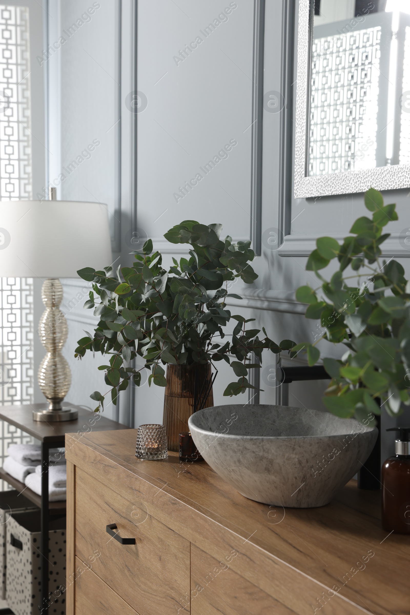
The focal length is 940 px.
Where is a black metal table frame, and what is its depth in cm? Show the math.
Position in the image: (46, 518)
Edge pixels: (41, 613), (47, 442)
Size in pixels = sqrt((47 - 41)^2 + (613 - 442)^2) = 171 px
Actual size: about 54.8 cm
Depth = focal length * actual size / size in pixels = 940 * 54.8 / 171 = 301.2 cm
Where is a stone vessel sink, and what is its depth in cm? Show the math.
Position in the image: (282, 452)
Edge pixels: (193, 439), (363, 461)
Size in pixels = sqrt((363 - 193)^2 + (461 - 439)^2) = 171 px
Actual size: about 34.0 cm
Depth = focal length * actual size / size in pixels = 940 * 34.0 / 171 = 186.9 cm
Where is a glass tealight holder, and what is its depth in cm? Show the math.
Position in the image: (151, 443)
Edge pixels: (150, 424), (152, 460)
Size in pixels = sqrt((152 - 150)^2 + (460 - 424)^2) = 36 px
Actual size: about 8.6 cm
Depth = focal length * actual size / size in pixels = 940 * 8.6 / 36 = 224.6 cm
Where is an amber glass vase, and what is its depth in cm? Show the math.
Position in the image: (184, 398)
Edge pixels: (168, 449), (196, 363)
Size in pixels = sqrt((196 - 168)^2 + (449 - 363)^2) = 90 px
Actual size: about 22.8 cm
Depth = focal length * actual size / size in pixels = 940 * 22.8 / 90 = 238.1 cm
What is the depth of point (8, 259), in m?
3.07
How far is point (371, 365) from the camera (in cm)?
150.6
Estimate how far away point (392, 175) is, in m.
2.06
